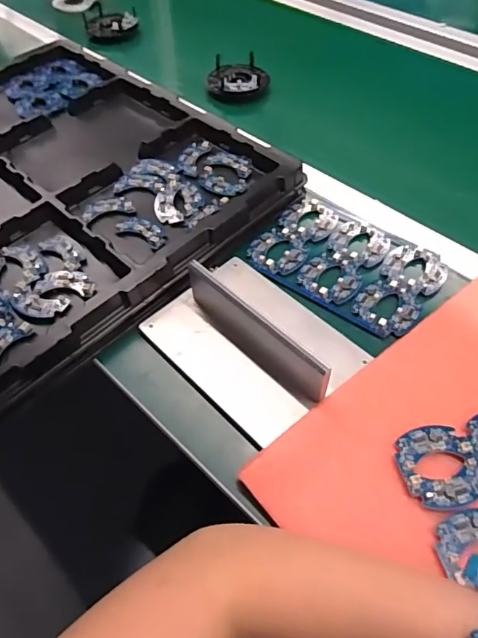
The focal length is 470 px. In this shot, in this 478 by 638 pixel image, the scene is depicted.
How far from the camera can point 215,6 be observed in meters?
1.307

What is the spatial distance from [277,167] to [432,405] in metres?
0.334

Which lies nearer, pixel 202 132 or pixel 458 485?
pixel 458 485

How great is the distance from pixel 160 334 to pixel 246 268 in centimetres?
12.4

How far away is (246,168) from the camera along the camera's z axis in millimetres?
605

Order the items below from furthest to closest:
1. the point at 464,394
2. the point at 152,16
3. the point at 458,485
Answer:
1. the point at 152,16
2. the point at 464,394
3. the point at 458,485

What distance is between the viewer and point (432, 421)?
0.409 metres

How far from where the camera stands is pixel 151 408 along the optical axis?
0.444 meters

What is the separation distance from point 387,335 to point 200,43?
1.235 meters

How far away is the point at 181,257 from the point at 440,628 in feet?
1.261

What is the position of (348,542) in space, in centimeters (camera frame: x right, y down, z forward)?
(8.3, 16.9, 35.8)

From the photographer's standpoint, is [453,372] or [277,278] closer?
[453,372]

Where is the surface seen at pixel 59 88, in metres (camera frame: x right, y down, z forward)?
(-0.279, -0.360, 0.738)

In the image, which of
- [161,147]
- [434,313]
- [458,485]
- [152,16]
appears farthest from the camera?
[152,16]

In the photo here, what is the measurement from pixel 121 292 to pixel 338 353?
22.1 cm

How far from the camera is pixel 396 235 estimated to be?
56.5 centimetres

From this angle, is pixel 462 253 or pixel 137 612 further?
pixel 462 253

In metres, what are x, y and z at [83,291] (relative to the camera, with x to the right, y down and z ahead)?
(-0.162, -0.028, 0.491)

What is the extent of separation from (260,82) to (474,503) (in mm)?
663

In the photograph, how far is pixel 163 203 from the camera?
570 millimetres

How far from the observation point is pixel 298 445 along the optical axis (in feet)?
1.286

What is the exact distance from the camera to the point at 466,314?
48.1 centimetres

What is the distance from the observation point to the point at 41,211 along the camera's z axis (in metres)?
0.553
